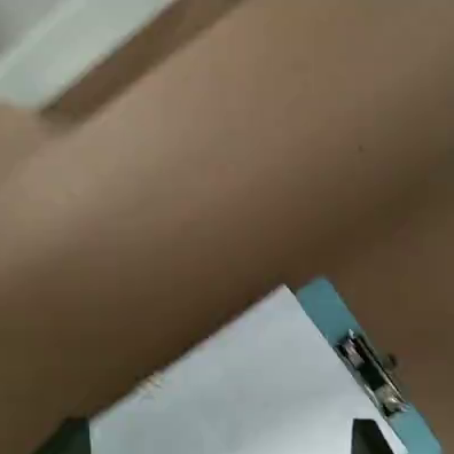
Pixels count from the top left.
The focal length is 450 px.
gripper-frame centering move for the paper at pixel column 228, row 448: Left by 0.6 in, down by 6.4 in.
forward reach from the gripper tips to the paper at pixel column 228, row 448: 11.4 in.
